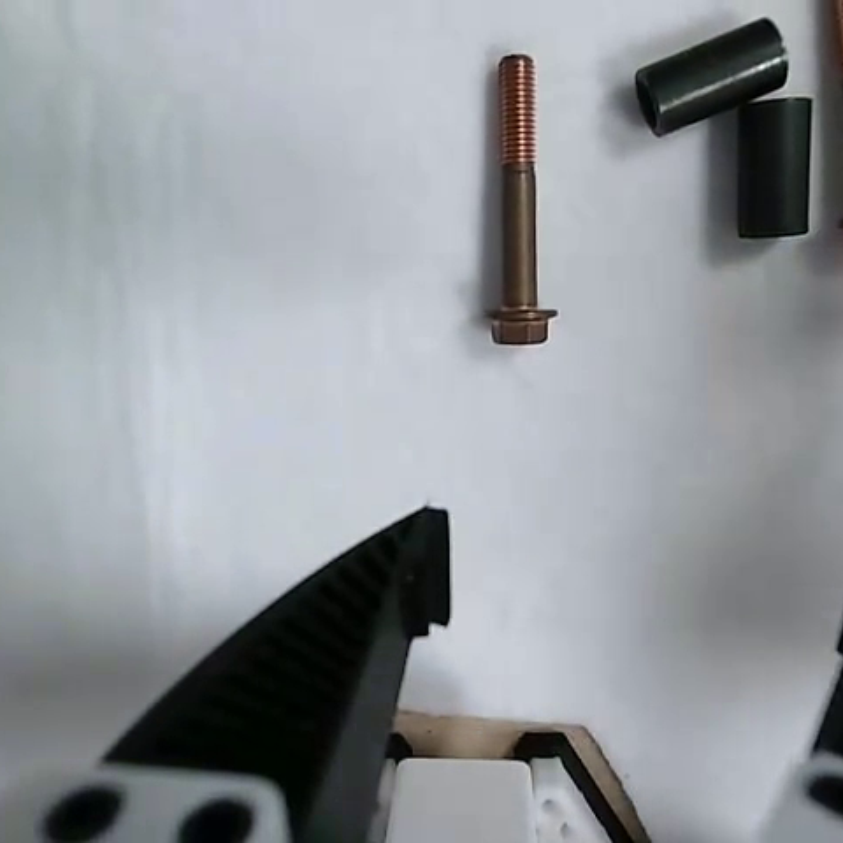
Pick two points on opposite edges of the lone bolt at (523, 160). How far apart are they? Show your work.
Actual span ~ 7.5 cm
Edges: (523, 55), (523, 345)
Span in the image = 345 - 55 = 290 px
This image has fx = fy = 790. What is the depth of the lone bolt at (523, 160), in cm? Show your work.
Depth = focal length * actual span / span in the image = 790 * 7.5 / 290 = 20.4 cm
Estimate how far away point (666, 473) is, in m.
0.24
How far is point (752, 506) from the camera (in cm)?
23.9
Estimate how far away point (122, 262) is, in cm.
22.1
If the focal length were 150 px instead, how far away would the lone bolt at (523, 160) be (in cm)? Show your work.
Depth = focal length * actual span / span in the image = 150 * 7.5 / 290 = 3.9 cm
